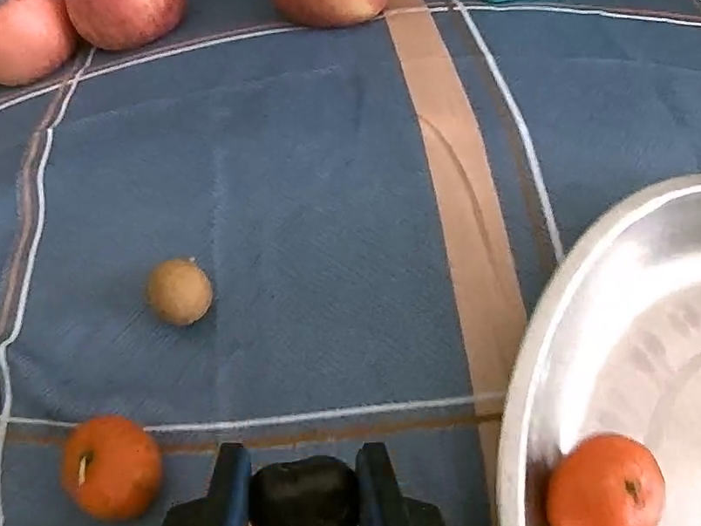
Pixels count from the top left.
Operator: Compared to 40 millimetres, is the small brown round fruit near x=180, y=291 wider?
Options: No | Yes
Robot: No
